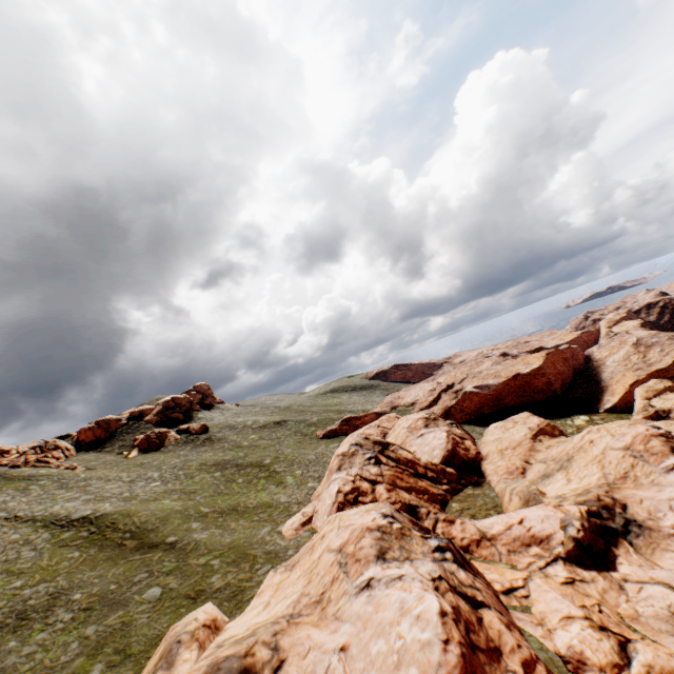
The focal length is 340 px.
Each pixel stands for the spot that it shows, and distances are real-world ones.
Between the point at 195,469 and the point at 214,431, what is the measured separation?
1677cm

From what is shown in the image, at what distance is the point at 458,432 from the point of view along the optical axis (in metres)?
46.6

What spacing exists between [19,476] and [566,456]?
6685 centimetres

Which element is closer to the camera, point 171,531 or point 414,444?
point 171,531

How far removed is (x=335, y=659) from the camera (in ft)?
49.6

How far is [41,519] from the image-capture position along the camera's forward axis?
33.7 m

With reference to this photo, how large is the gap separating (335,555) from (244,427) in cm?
5299

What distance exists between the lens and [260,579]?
25641 millimetres

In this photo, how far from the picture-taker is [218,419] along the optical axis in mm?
74375

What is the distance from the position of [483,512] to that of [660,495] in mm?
13343

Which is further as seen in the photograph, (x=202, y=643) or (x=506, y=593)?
(x=506, y=593)

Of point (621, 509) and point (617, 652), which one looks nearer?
point (617, 652)

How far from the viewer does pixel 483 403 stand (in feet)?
207

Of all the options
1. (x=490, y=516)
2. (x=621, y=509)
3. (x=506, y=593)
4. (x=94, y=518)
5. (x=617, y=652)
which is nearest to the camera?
(x=617, y=652)

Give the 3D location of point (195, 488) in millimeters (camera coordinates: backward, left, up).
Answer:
(-43844, 18428, -19661)

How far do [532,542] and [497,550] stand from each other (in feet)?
8.53

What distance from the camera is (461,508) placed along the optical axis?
33.1 metres

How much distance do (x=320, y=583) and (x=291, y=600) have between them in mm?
1913

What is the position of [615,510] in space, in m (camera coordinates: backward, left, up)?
(-26.69, -22.06, -13.72)

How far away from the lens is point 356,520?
2330 centimetres

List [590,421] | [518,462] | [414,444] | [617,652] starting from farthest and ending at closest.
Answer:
[590,421] > [414,444] > [518,462] > [617,652]

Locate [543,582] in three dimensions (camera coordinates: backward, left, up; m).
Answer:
(-21.92, -13.46, -16.00)

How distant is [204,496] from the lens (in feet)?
133
